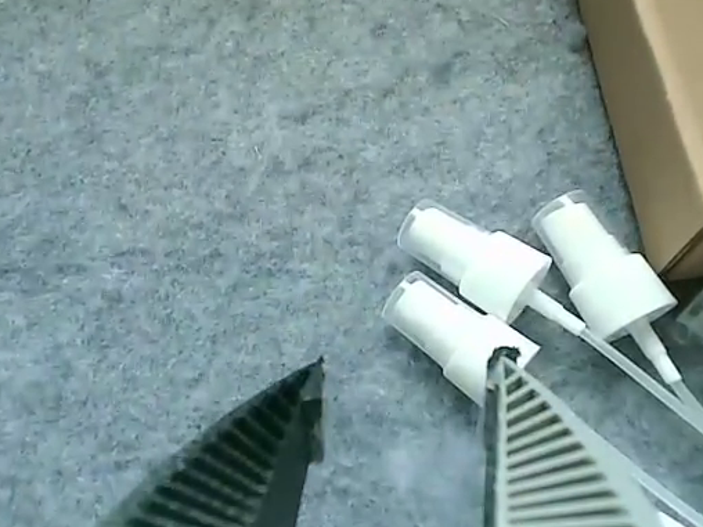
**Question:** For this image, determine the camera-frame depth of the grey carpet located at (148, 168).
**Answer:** 8.7 inches

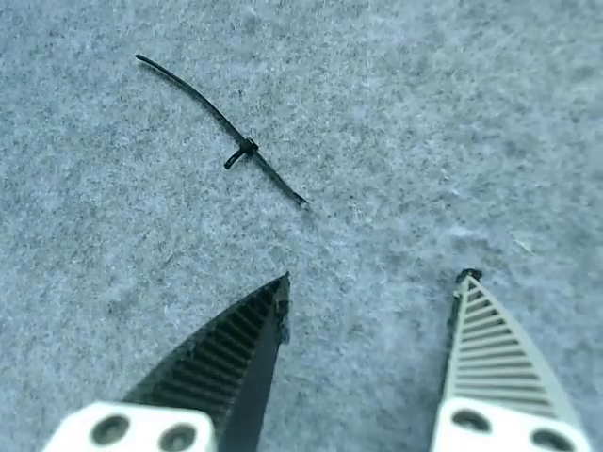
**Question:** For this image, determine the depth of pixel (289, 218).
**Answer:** 5.8 inches

